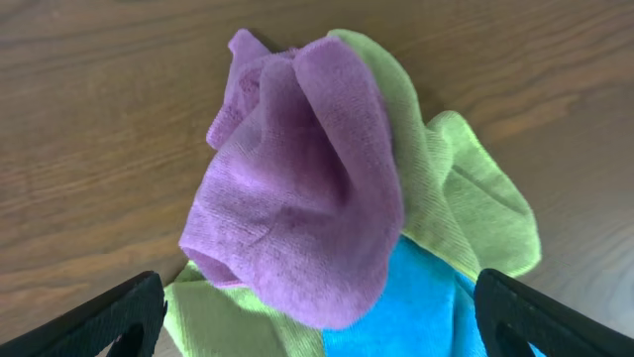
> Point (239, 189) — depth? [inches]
Approximately 9 inches.
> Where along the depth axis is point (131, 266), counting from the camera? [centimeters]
Approximately 26 centimeters.
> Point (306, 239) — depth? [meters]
0.18 meters or so.
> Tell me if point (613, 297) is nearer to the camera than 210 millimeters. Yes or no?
no
